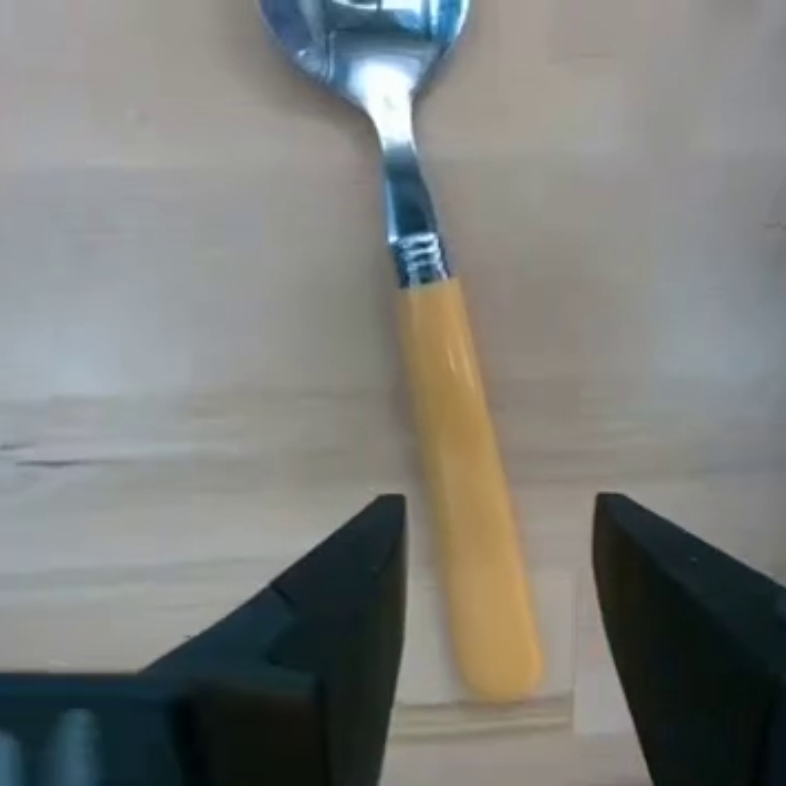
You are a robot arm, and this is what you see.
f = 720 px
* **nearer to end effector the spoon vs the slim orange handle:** The slim orange handle.
